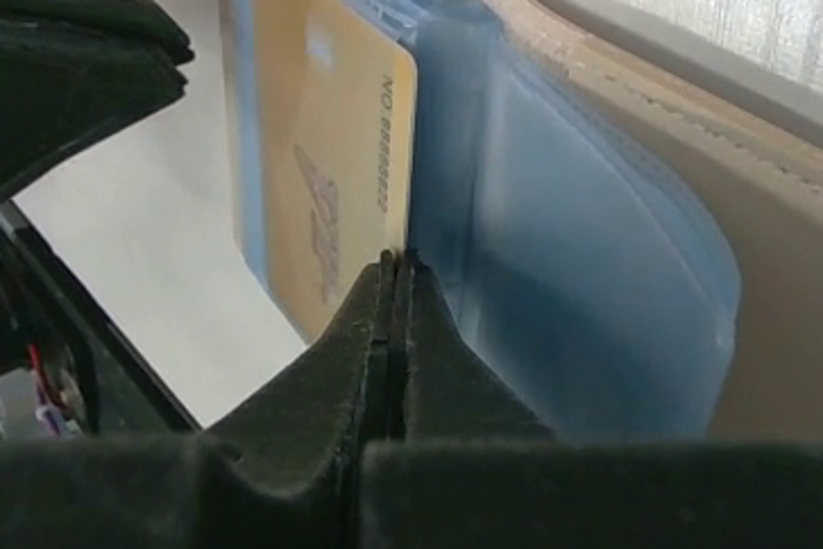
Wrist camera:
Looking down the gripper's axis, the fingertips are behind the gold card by 2.3 cm.
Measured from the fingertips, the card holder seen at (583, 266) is 4.1 cm away.
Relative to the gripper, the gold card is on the left.
